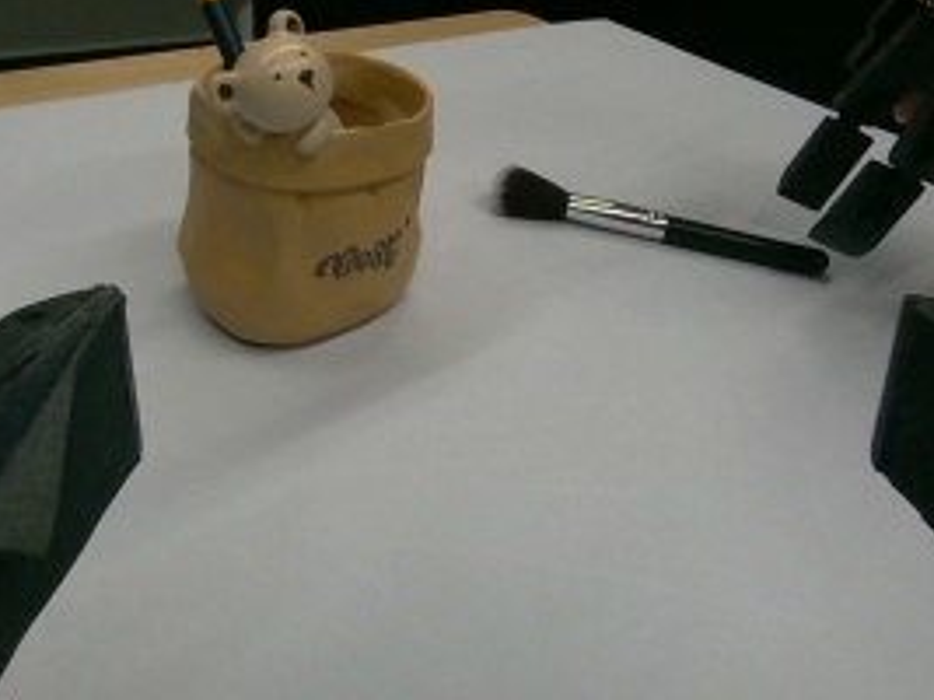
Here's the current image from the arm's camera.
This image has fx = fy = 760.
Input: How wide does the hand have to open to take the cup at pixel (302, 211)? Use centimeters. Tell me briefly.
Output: roughly 7.4 cm
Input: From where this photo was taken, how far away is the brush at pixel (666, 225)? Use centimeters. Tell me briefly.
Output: The depth is 34.3 cm.
